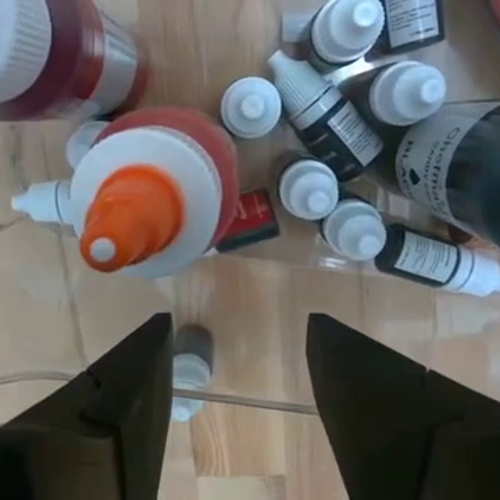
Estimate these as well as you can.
Before approaching the small white-capped bottle seen at [349, 42], the arm must first move 3.3cm right and 6.7cm up.
The gap between the jaw tips and the white cap seen at [407, 95] is about 8.1cm.
